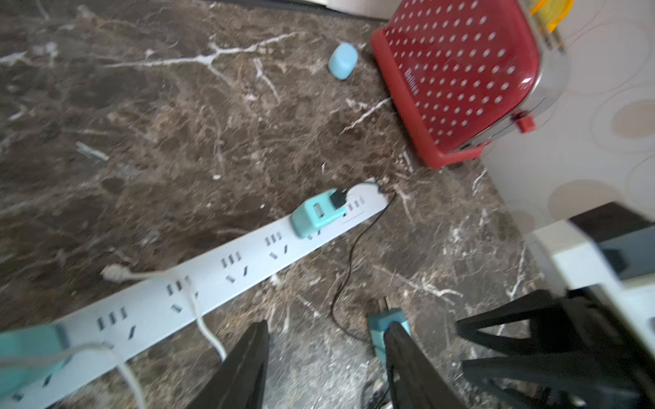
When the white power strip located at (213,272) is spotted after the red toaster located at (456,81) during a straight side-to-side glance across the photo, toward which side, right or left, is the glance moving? left
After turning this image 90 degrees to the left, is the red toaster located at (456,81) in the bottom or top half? top
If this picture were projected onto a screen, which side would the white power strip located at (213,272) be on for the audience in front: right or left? left
